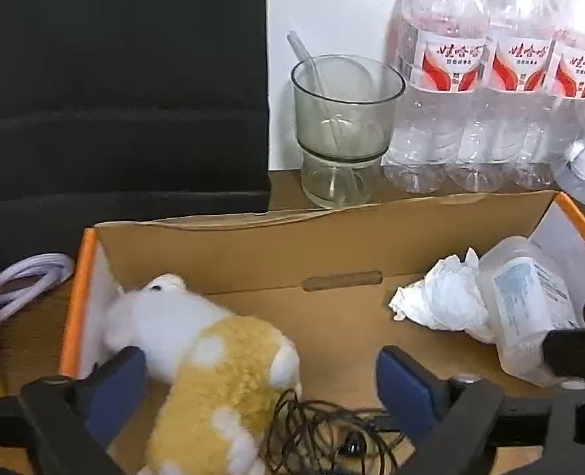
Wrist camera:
- 3D distance between the plush toy at pixel [212, 372] and the surface at [536, 213]: 25.6 centimeters
- the surface at [579, 273] distance to camera: 30.7 centimeters
- lens-to-plush toy at pixel [212, 372] distance: 23.4 centimeters
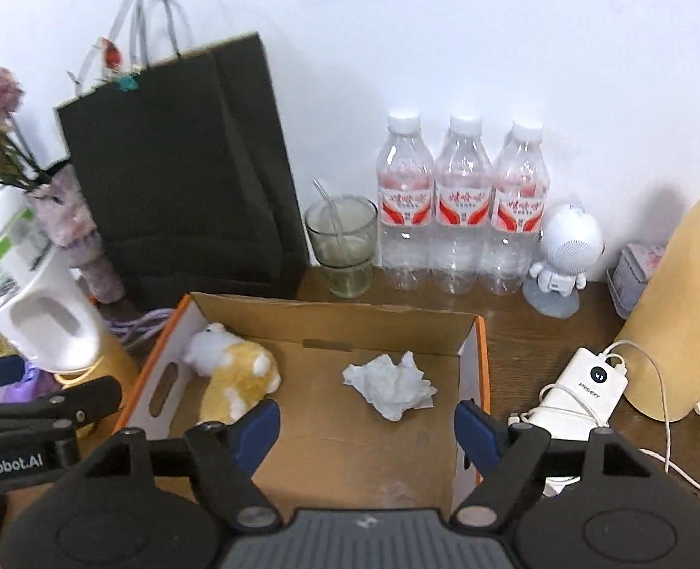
- 3D distance between the white robot speaker at pixel [565, 257] and the open cardboard box at pixel [336, 309]: 26.4 centimeters
- the crumpled white tissue at pixel [391, 382] distance to camera: 35.4 centimeters
- lens-to-black paper bag at pixel [180, 166] distance: 33.7 centimeters
